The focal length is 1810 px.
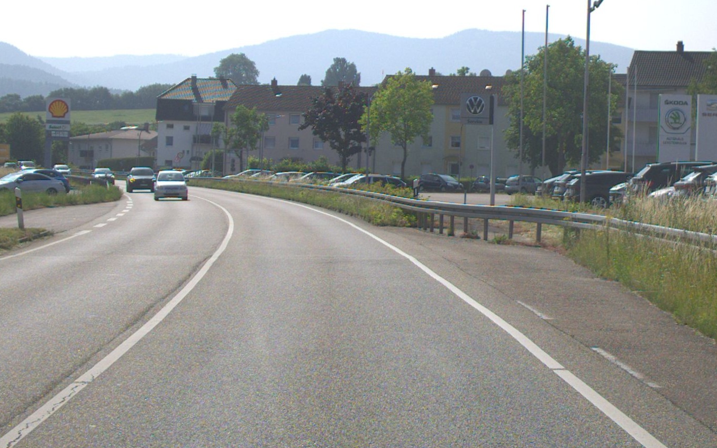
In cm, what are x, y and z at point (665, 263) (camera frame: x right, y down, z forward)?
(427, 55, 2513)

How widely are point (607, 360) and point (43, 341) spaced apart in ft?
17.2

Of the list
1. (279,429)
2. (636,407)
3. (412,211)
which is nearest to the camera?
(279,429)

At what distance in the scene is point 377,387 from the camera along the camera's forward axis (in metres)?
13.1

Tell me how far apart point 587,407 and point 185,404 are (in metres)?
2.69

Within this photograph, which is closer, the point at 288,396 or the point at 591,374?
the point at 288,396

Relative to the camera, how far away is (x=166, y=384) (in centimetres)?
1332

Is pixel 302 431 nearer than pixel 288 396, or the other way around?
pixel 302 431

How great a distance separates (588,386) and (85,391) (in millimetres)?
3627

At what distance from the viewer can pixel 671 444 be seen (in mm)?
10523

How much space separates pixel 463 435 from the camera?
10.8 meters

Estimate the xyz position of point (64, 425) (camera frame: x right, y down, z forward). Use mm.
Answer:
(-1771, 1206, 10993)

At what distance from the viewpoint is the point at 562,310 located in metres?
20.8

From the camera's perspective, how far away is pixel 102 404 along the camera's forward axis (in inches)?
475

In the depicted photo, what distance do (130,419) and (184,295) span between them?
11.4 meters

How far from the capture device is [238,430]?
35.8 ft

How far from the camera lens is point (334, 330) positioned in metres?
17.9

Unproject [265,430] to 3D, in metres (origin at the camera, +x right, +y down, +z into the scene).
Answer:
(-0.55, 1.22, 10.87)

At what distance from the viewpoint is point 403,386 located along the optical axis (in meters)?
13.2

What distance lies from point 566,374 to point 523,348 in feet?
6.71

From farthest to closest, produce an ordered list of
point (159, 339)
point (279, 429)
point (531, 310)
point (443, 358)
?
point (531, 310) > point (159, 339) > point (443, 358) > point (279, 429)

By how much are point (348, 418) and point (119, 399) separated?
1769 mm

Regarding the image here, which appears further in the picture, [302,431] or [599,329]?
[599,329]
